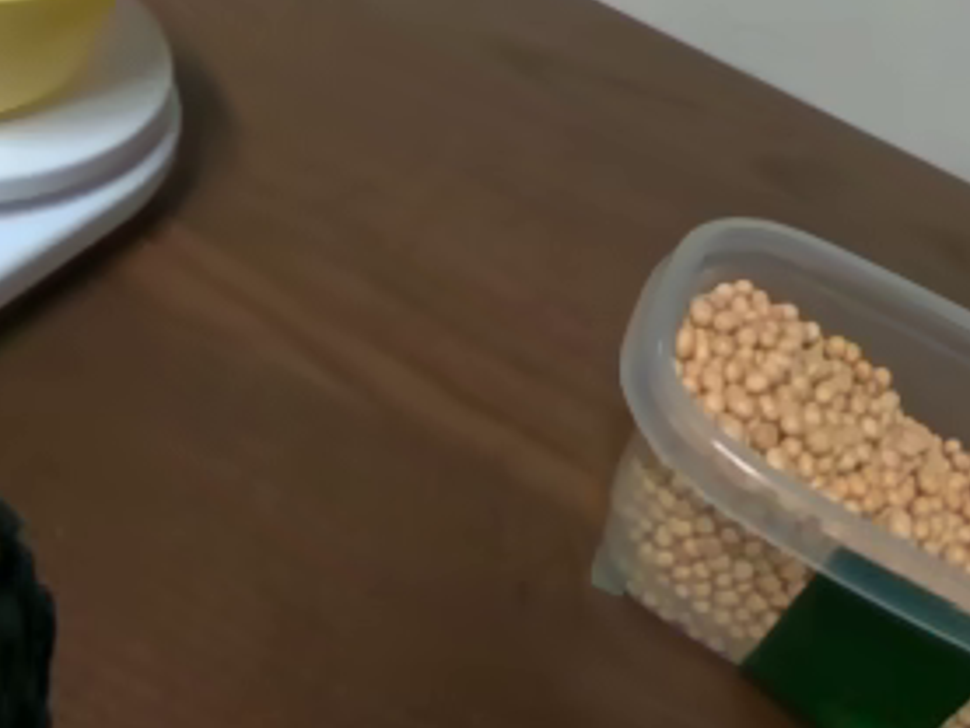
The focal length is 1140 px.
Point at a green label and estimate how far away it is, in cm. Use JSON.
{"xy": [877, 680], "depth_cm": 26.6}
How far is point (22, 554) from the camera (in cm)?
9.5
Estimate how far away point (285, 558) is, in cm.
27.4
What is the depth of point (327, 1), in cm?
51.2
